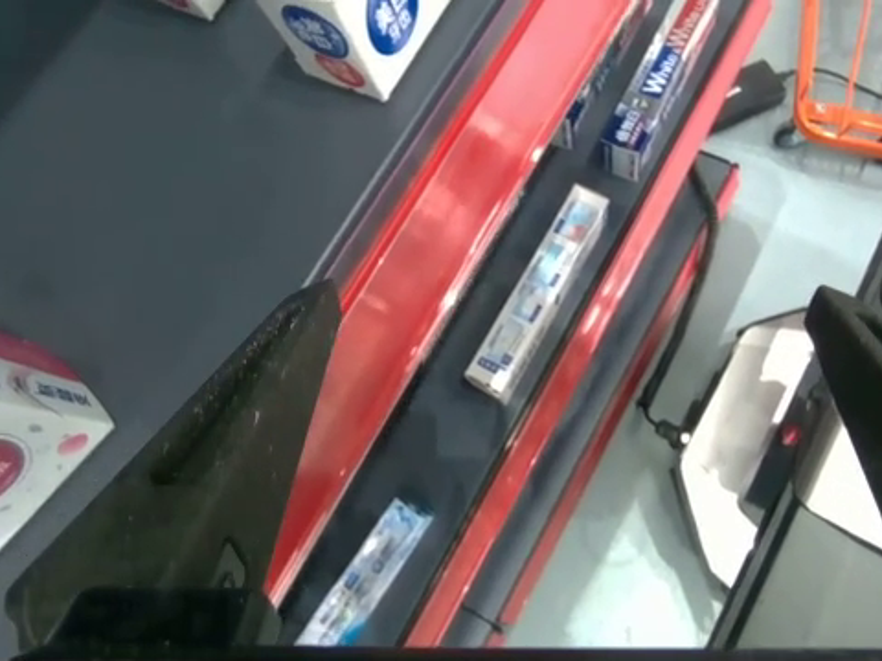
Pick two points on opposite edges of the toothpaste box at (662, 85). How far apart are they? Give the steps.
True span ~ 4.8 cm
Opposite edges: (637, 73), (678, 93)
Apparent span = sqrt((678 - 637)**2 + (93 - 73)**2) = 46 px
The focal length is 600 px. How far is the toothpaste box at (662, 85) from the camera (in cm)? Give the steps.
Distance from the camera = focal length * true span / apparent span = 600 * 4.8 / 46 = 62.6 cm
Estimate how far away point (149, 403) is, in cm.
18.1
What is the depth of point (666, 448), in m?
1.00
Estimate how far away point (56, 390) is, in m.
0.17
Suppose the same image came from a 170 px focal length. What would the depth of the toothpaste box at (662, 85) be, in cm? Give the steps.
Distance from the camera = focal length * true span / apparent span = 170 * 4.8 / 46 = 17.7 cm
